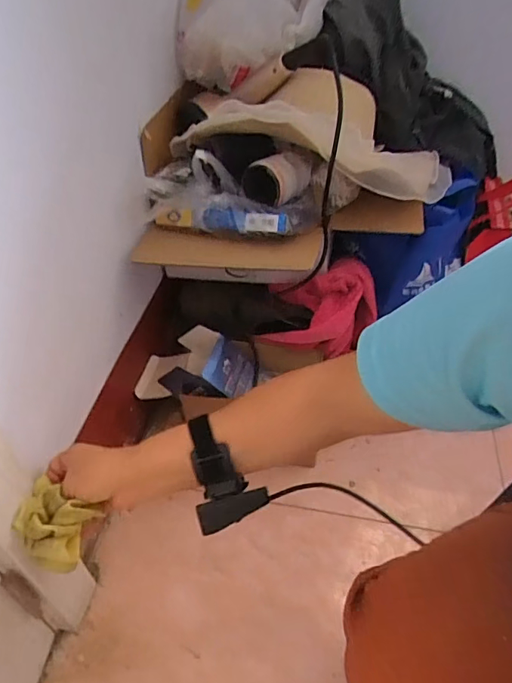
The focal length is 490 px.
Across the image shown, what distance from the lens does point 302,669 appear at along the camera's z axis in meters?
0.609

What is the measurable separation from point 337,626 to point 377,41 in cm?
80.1

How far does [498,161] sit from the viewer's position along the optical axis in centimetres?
86.3

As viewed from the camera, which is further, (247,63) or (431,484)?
(431,484)

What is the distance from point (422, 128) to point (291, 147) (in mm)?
255

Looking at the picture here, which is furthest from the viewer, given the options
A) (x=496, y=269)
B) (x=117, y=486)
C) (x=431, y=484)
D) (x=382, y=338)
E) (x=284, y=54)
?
(x=431, y=484)

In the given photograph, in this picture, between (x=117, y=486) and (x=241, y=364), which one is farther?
(x=241, y=364)

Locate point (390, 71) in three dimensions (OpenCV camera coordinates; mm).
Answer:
(196, -396, 717)

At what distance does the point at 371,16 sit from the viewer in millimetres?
684

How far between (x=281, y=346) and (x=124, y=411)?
0.270 m

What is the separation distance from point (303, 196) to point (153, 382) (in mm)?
375

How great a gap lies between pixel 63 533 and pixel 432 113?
79.2 cm

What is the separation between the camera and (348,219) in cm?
69.4

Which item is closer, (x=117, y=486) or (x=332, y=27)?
(x=117, y=486)

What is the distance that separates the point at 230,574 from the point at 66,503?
0.317 meters

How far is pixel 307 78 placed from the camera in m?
0.696

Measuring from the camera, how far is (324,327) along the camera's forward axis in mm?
729

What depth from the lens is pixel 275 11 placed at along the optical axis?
0.678 meters

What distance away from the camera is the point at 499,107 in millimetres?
820

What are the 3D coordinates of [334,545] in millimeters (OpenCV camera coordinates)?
(115, 298, 717)

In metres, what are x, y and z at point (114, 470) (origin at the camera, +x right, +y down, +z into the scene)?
(-0.130, 0.118, 0.449)

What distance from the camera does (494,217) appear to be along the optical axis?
2.644 feet

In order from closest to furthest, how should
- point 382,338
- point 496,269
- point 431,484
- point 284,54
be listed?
point 496,269
point 382,338
point 284,54
point 431,484
